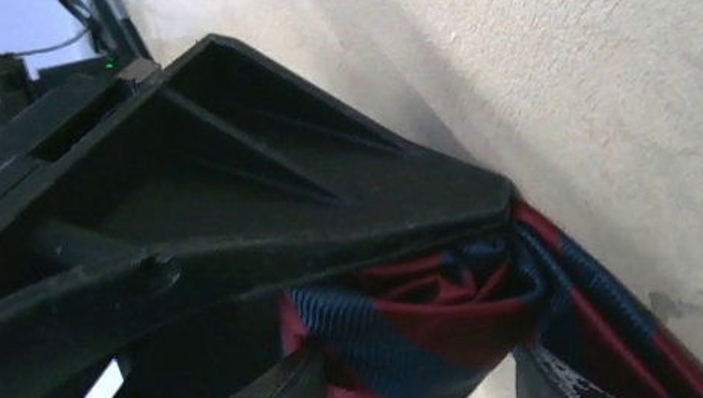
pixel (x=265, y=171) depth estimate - 5.8 in
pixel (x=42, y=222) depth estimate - 4.9 in
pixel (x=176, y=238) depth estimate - 5.3 in
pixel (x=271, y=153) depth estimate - 5.7 in
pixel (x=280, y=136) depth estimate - 6.3 in
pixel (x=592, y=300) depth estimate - 5.2 in
